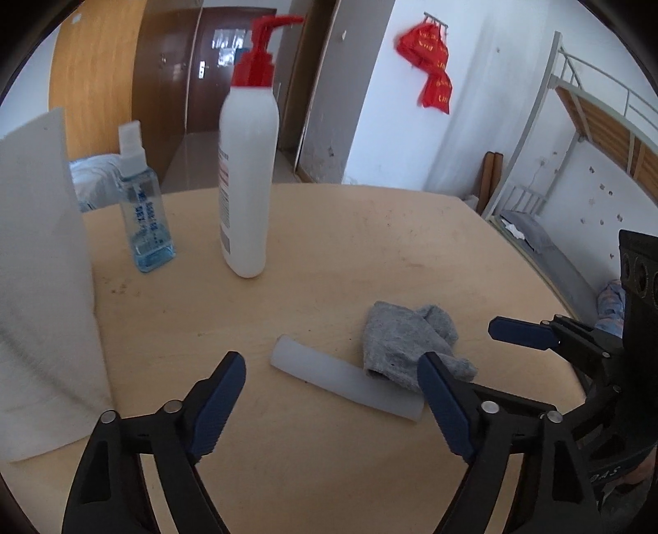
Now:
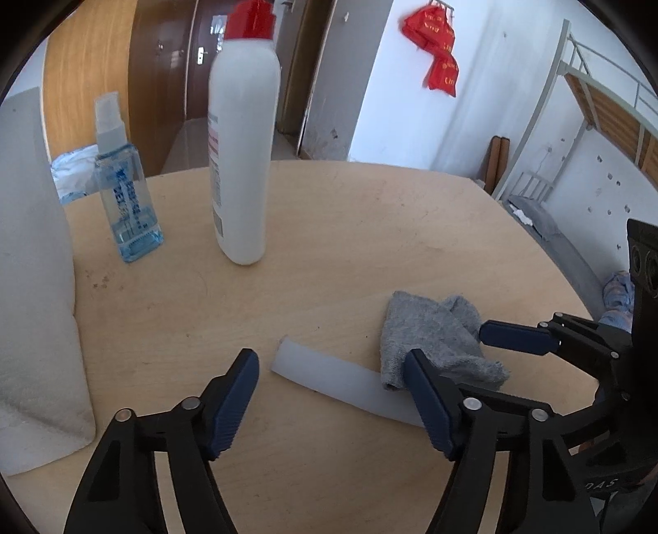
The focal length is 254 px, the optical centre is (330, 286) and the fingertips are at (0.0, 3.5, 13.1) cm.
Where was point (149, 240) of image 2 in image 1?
[163, 254]
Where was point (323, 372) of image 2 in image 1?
[313, 365]
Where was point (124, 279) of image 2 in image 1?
[140, 287]
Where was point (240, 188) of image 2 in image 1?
[246, 213]
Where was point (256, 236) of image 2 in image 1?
[259, 254]
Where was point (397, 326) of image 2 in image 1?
[377, 327]
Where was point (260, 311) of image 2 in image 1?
[261, 315]
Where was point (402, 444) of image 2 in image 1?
[382, 429]
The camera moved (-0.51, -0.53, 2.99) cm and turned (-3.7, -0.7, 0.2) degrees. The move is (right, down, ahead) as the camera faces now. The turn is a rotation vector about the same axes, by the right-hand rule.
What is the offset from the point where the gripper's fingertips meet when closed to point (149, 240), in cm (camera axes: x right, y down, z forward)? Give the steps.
In image 1: (163, 254)
Lens distortion: too large to triangulate
Depth ≈ 15.9 cm
Right of the camera ≈ -14.1 cm
Down from the camera ≈ -3.5 cm
Offset = (right, down, depth) − fingertips = (-14.1, -3.5, 15.9) − (0.0, 3.5, 13.1) = (-14.1, -7.0, 2.8) cm
Between the fingers? no
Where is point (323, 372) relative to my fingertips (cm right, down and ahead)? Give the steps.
In image 1: (313, 365)
Lens distortion: small
With the camera's turn undone = (313, 365) rotated by (3.7, 0.7, -0.2) degrees = (317, 347)
Shift in y = 347 − 372 = -25 px
Pixels from centre = 347 − 286 = 61 px
Depth = (focal length × move down − pixels from centre × move ahead) / shift = (254 × (-0.53) − 61 × 2.99) / (-25) = (-134.62 − 182.39) / (-25) = -317.01 / (-25) = 12.7 cm
Right of the camera ≈ -0.4 cm
Down from the camera ≈ 4.5 cm
Offset = (right, down, depth) − fingertips = (-0.4, 4.5, 12.7) − (0.0, 3.5, 13.1) = (-0.4, 1.0, -0.4) cm
Between the fingers? yes
